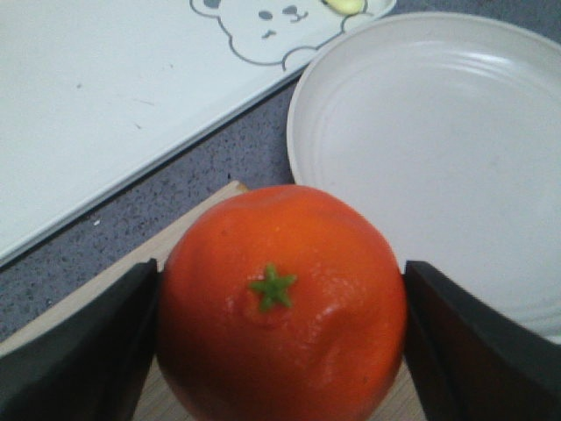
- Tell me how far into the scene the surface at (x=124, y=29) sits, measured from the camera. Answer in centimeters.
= 28.5
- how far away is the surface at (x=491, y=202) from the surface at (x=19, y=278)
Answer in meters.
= 0.233
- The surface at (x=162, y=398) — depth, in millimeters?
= 159
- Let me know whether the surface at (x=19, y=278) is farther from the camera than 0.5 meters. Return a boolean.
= false
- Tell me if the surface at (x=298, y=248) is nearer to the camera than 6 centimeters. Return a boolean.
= false
